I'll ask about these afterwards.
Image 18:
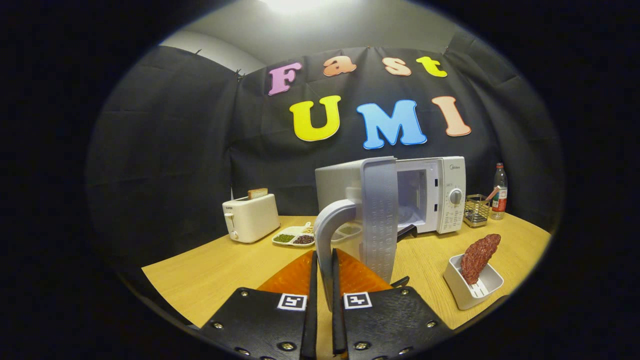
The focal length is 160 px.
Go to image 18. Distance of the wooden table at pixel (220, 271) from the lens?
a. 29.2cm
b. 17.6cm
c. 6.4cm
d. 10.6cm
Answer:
a. 29.2cm
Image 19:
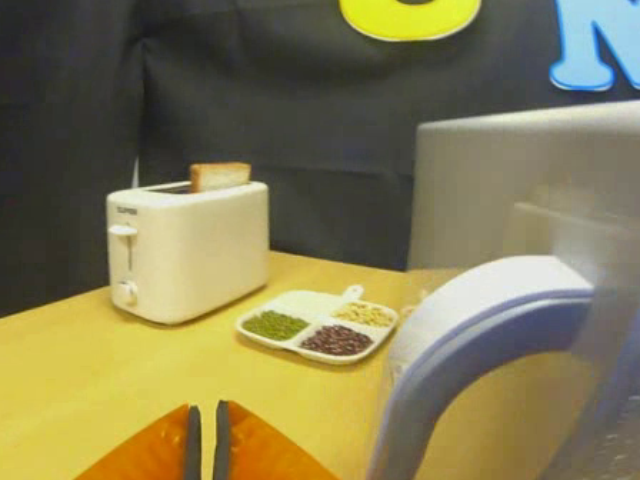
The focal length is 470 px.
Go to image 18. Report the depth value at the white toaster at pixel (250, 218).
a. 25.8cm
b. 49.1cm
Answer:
b. 49.1cm
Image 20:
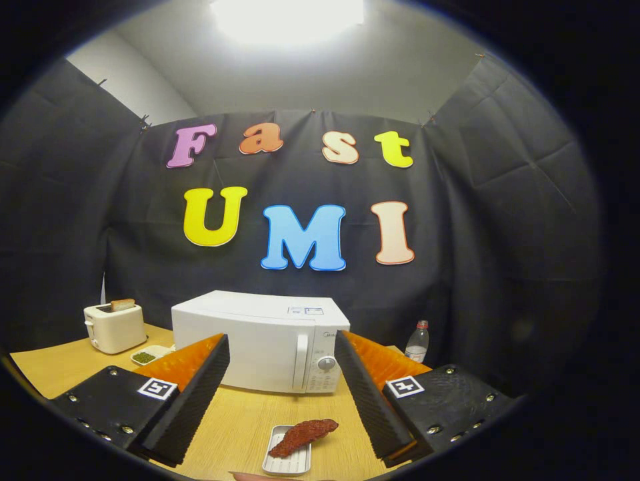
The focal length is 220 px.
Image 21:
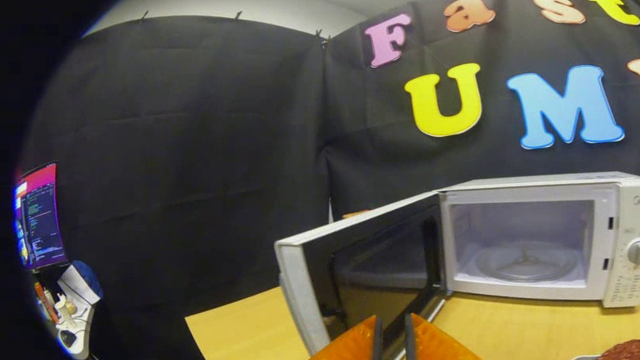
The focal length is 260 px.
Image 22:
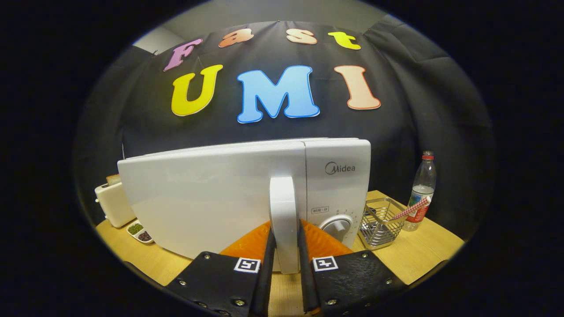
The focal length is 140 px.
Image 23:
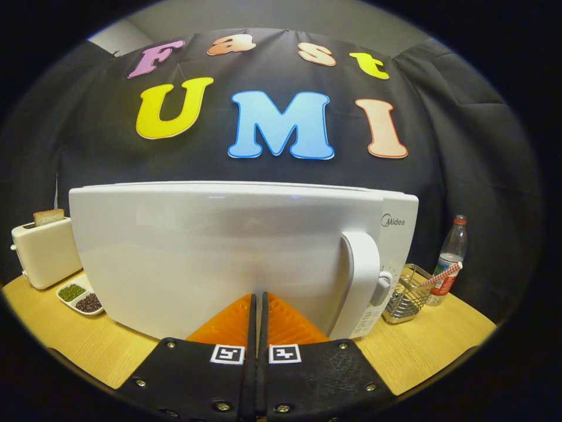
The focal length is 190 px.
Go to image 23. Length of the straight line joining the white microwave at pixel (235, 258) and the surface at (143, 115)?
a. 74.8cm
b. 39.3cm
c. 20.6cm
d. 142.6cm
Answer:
a. 74.8cm
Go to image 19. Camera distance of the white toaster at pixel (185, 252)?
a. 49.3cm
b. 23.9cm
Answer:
a. 49.3cm
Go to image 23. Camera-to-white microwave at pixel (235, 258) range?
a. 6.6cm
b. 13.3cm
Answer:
b. 13.3cm
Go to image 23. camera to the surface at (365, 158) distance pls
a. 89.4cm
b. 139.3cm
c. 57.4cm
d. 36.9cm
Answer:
c. 57.4cm
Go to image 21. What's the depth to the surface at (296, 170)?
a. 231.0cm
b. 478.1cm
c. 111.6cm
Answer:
c. 111.6cm
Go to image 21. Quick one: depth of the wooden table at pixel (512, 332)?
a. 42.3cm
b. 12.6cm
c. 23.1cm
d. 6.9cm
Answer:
c. 23.1cm
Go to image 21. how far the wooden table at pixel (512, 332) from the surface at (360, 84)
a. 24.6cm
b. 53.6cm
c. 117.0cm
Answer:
c. 117.0cm
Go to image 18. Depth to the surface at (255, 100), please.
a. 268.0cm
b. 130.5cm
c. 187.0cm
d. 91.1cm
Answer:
d. 91.1cm
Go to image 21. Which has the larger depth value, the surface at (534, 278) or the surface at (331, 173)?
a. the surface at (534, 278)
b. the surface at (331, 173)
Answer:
b. the surface at (331, 173)
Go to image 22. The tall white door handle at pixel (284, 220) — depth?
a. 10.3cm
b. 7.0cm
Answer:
a. 10.3cm
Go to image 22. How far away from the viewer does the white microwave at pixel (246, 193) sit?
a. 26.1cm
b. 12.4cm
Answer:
b. 12.4cm
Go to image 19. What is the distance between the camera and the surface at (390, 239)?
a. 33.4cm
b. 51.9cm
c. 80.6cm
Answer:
c. 80.6cm
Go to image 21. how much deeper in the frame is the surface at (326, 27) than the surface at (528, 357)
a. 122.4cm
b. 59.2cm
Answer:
a. 122.4cm
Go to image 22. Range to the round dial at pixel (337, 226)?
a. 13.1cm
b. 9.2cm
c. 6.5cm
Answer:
a. 13.1cm
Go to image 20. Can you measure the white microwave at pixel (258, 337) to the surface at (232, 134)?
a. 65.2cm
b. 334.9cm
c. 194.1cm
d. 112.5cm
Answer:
d. 112.5cm
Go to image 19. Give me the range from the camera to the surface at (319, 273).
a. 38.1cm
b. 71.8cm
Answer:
b. 71.8cm
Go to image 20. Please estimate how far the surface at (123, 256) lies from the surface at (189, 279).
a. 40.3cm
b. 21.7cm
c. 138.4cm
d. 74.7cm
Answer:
a. 40.3cm
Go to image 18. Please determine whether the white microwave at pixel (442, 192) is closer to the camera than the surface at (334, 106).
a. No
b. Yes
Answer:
b. Yes
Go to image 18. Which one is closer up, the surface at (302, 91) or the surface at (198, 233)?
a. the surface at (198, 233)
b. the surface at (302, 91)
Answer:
a. the surface at (198, 233)
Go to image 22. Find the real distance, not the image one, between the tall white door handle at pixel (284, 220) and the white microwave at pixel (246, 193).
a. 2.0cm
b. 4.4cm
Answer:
b. 4.4cm
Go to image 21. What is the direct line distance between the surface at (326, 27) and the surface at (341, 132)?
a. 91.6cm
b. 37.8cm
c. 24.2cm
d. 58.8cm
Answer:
a. 91.6cm
